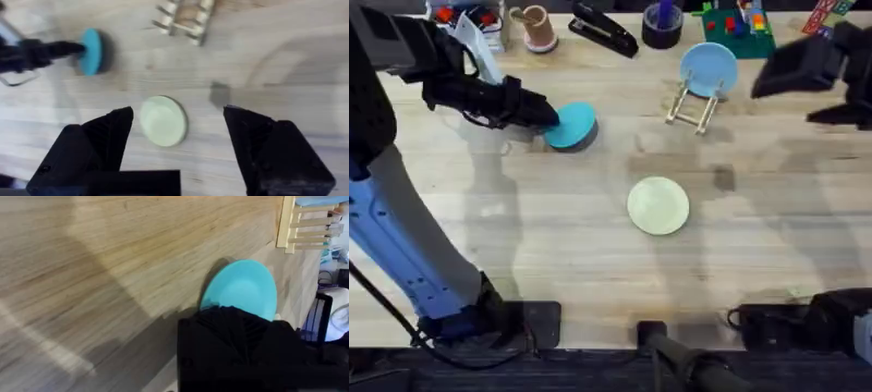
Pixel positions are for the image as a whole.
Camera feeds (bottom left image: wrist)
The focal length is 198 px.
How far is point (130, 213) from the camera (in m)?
0.122
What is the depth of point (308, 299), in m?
0.787
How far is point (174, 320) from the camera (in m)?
0.172
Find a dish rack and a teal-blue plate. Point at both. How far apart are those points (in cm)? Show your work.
Dish rack: pixel (308, 225), depth ≈ 33.9 cm
Teal-blue plate: pixel (243, 289), depth ≈ 18.4 cm
Gap in the image plane ≈ 20.1 cm
Depth gap = 33.9 - 18.4 = 15.5 cm
Total distance = √(gap in the image plane² + depth gap²) = √(20.1² + 15.5²) = 25.4 cm
